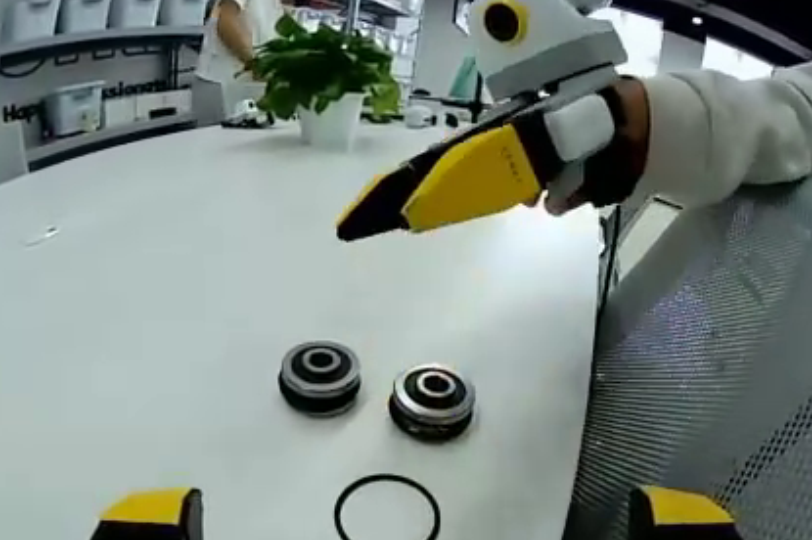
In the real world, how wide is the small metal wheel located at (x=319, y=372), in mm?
about 42 mm
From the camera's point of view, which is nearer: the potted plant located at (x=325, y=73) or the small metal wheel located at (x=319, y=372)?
the small metal wheel
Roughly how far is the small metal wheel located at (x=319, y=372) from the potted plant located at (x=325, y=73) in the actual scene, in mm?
about 774 mm
